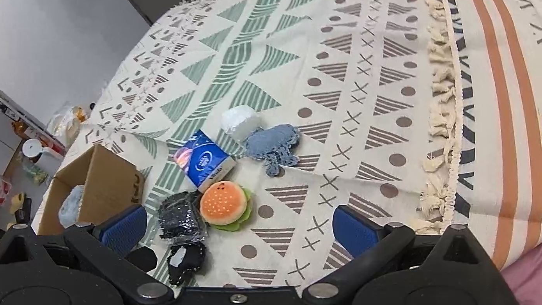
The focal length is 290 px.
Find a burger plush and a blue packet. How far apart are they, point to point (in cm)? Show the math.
Burger plush: pixel (224, 203), depth ≈ 29.3 cm
Blue packet: pixel (201, 158), depth ≈ 33.6 cm
Difference across the image ≈ 5.3 cm
Depth difference = 33.6 - 29.3 = 4.3 cm
Straight-line distance = √(difference across the image² + depth difference²) = √(5.3² + 4.3²) = 6.8 cm
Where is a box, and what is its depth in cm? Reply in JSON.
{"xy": [114, 184], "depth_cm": 36.9}
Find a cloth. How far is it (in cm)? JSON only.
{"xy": [328, 55], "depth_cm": 37.0}
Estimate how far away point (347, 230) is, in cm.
11.0
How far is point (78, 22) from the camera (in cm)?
136.6
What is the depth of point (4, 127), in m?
1.961
